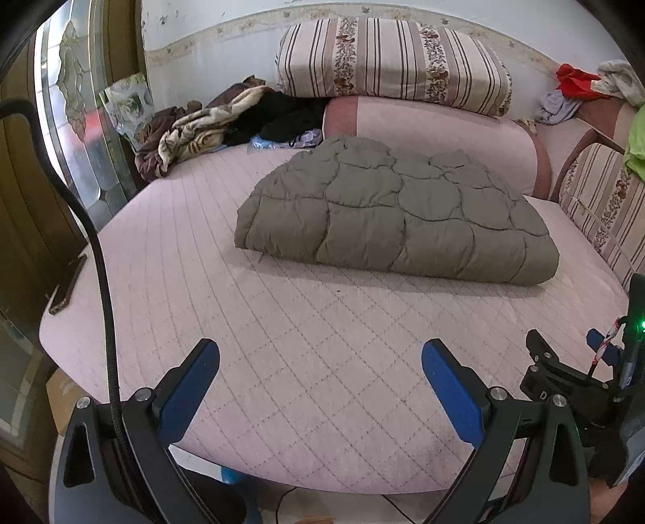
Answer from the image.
Input: Please report the distance between the lens and the pink bolster near x=435, y=125.
Output: 0.570 m
Input: What's the distance to the pink quilted mattress cover near x=282, y=323 from the camera position?
Output: 0.285 m
Input: How far are the pink quilted mattress cover near x=282, y=323 and the pink bolster near x=435, y=125 from each other?
Output: 0.671 m
Input: Say how far the spot at x=267, y=254 is from the spot at x=450, y=304.
Output: 0.273 m
Input: Range to the spot at x=513, y=316?
Output: 0.277 m
Input: Please tell me the depth of the spot at x=271, y=206 as seen from the camera.
Output: 0.319 m
Input: Which has more distance from the camera: the spot at x=402, y=260 or the spot at x=267, y=254?
Output: the spot at x=267, y=254
Input: What's the range from the camera to the spot at x=359, y=144?
Output: 0.436 m
